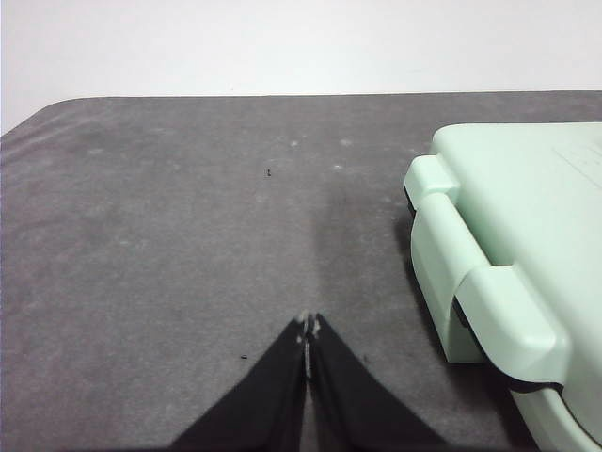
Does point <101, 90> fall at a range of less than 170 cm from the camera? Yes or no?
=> Yes.
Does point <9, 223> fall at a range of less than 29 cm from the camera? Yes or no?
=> No.
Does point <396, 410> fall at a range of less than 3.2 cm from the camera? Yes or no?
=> No.
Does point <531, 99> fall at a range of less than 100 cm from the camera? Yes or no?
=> Yes.
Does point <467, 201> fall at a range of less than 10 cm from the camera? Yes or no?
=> No.
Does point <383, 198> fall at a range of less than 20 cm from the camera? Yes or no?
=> No.
